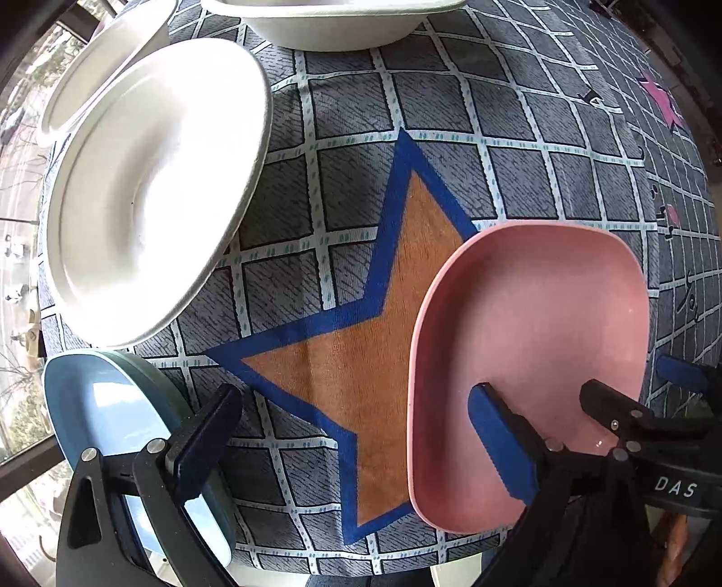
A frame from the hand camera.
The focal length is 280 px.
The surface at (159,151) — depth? 14.1 cm
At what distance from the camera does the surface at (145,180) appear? 14.4 cm
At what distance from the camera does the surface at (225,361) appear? 17.5 cm
